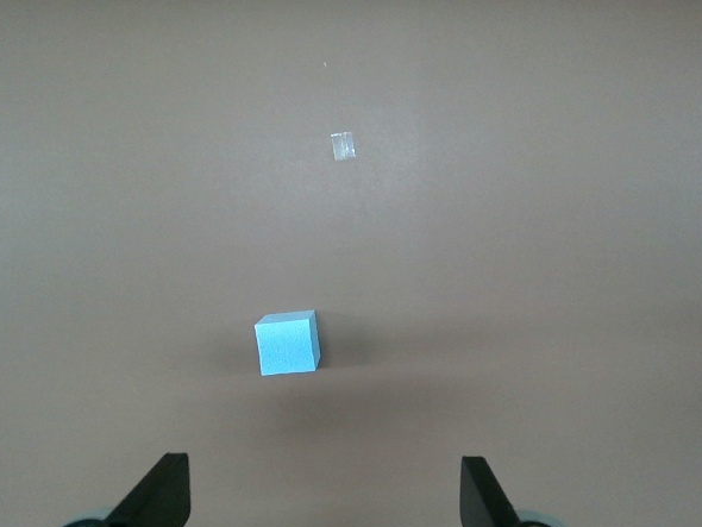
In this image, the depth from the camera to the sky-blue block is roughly 50.6 cm.
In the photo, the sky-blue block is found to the left of the gripper.
